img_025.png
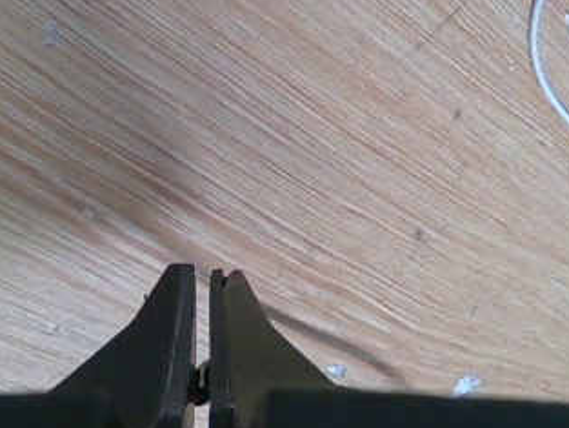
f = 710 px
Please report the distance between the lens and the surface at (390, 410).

3.5 cm

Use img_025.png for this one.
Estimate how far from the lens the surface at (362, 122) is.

18.1 cm

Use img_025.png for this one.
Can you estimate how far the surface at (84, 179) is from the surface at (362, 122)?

7.1 cm

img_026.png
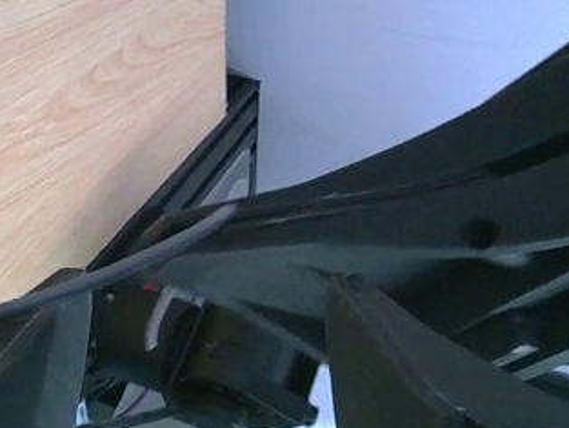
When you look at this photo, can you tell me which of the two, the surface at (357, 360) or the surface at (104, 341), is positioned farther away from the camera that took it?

The surface at (104, 341)

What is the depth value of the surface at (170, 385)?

43.8 cm

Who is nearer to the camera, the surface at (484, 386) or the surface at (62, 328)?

The surface at (484, 386)

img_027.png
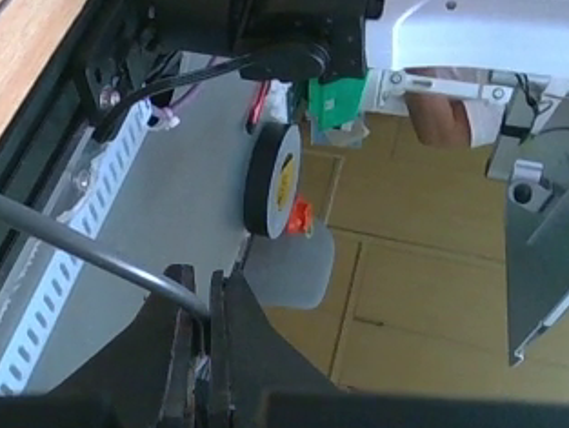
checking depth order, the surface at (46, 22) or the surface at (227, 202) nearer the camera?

The surface at (46, 22)

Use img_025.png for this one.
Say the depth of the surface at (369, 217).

19.2 cm

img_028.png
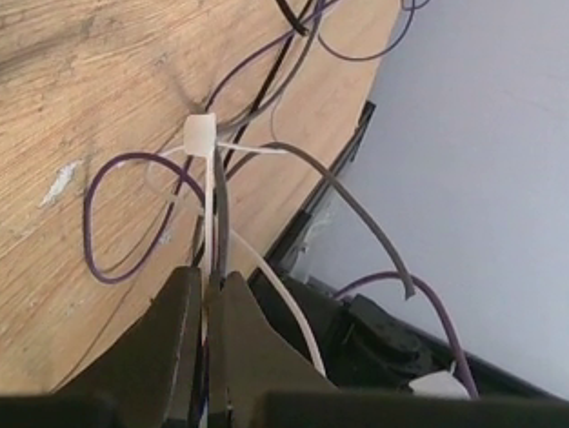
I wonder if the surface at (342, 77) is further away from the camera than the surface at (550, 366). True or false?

False

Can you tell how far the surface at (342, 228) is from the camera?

89.4 cm

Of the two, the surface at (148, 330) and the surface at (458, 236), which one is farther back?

The surface at (458, 236)

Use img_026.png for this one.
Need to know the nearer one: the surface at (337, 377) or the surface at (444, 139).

The surface at (337, 377)

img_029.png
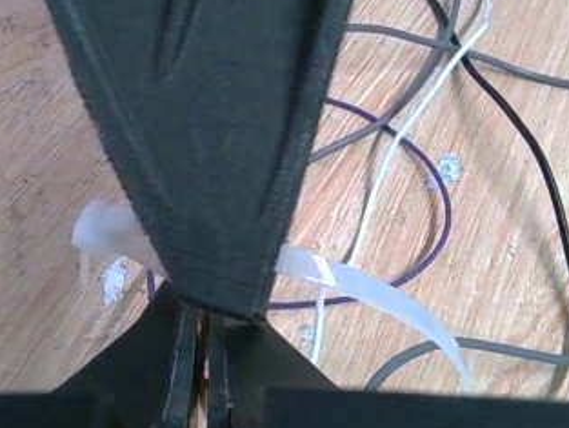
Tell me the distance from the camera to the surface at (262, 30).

9.9 cm

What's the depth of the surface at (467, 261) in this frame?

23.1 cm

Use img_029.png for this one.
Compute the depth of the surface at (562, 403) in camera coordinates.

3.6 cm

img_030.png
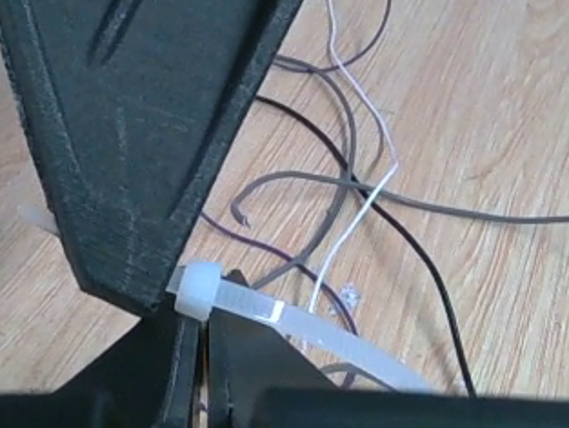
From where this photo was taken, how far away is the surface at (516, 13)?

43.1 cm

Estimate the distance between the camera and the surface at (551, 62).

40.5 cm

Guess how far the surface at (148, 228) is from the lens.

10.2 cm

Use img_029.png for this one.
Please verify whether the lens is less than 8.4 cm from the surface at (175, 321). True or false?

False

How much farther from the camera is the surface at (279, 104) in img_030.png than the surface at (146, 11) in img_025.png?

21.5 cm

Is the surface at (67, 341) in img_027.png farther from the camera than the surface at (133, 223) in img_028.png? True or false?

True

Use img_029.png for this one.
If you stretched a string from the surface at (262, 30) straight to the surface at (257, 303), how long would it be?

3.8 cm

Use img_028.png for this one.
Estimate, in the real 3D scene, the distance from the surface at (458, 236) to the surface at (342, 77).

36.8 cm

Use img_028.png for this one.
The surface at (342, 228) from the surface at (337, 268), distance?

6.2 cm

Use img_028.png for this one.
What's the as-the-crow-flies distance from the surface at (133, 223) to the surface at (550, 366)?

76.1 cm

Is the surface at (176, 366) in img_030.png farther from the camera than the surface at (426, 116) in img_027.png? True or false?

False

